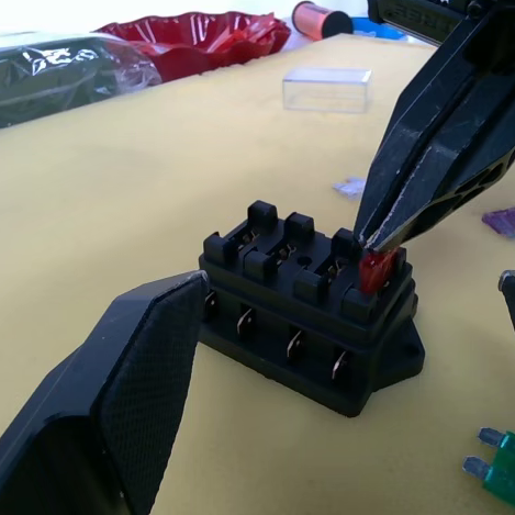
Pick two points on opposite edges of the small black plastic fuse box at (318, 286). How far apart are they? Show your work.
Physical size: about 5.1 cm
Endpoints: (285, 385), (337, 231)
Size in pixels = sqrt((337 - 285)^2 + (385 - 231)^2) = 163 px
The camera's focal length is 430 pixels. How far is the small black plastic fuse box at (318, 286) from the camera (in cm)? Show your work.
Depth = focal length * physical size / size in pixels = 430 * 5.1 / 163 = 13.5 cm
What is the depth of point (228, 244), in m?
0.144
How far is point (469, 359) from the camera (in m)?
0.139
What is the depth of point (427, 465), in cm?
11.2
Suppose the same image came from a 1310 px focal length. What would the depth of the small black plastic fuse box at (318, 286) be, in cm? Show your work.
Depth = focal length * physical size / size in pixels = 1310 * 5.1 / 163 = 41.0 cm
